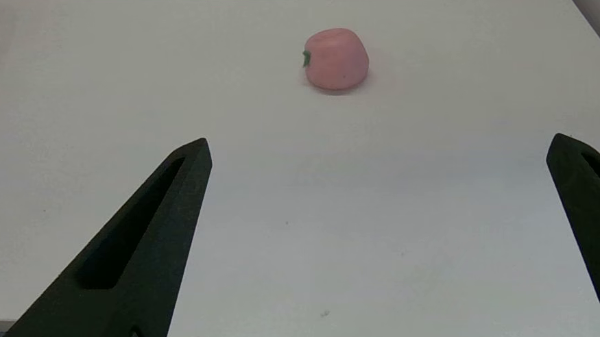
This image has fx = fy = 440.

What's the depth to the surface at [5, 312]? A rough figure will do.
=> 28 cm.
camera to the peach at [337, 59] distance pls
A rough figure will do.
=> 40 cm.
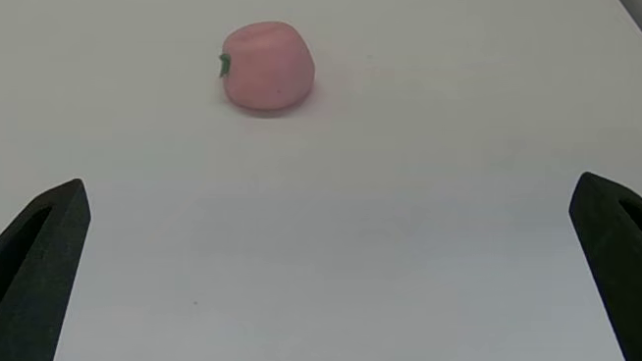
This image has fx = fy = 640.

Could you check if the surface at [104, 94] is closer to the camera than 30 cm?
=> No.
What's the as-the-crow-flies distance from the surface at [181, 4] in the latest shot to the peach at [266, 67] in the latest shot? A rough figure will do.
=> 17 cm.
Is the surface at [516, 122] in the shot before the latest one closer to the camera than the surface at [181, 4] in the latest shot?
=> Yes.
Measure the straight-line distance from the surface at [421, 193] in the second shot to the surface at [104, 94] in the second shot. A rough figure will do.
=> 22 cm.
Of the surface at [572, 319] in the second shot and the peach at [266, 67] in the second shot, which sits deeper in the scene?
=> The peach at [266, 67] in the second shot.
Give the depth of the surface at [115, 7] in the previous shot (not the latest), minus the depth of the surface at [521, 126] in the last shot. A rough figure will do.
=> 15 cm.
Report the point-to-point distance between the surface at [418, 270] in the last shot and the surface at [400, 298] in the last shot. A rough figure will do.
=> 2 cm.
